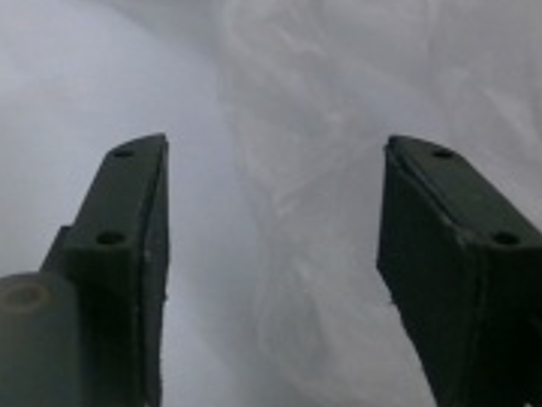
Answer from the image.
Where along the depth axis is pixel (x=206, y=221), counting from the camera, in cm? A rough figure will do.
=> 17 centimeters.
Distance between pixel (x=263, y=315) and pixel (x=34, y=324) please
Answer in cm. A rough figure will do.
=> 9 centimeters.
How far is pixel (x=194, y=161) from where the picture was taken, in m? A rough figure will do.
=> 0.18 meters.
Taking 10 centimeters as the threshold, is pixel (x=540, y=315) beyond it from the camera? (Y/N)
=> N.
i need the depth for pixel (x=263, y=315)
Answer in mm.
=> 146 millimeters.
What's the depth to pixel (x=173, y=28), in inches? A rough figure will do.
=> 8 inches.
